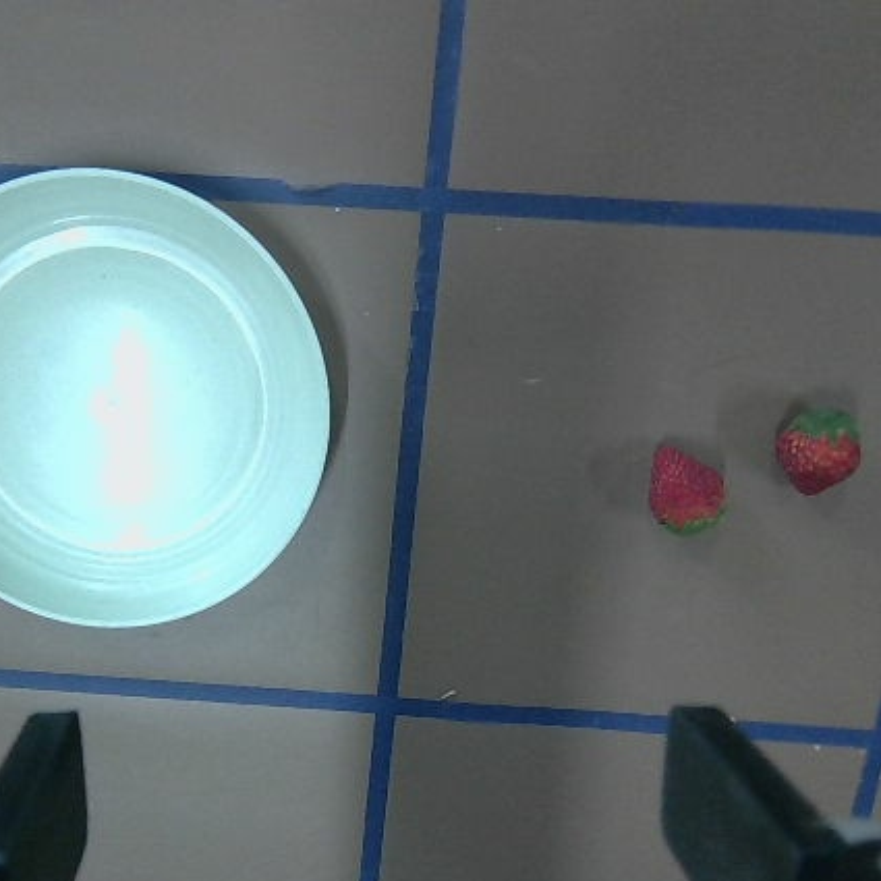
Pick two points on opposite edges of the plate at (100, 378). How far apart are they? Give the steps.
Physical size ≈ 19.5 cm
Opposite edges: (99, 171), (99, 624)
Size in pixels = 624 - 171 = 453 px
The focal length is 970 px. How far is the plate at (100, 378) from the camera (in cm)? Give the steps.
Distance = focal length * physical size / size in pixels = 970 * 19.5 / 453 = 41.8 cm
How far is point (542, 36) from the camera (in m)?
0.39
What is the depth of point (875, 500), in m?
0.43
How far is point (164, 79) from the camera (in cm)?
39.7
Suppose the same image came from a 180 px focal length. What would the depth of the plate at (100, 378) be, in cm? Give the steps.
Distance = focal length * physical size / size in pixels = 180 * 19.5 / 453 = 7.7 cm
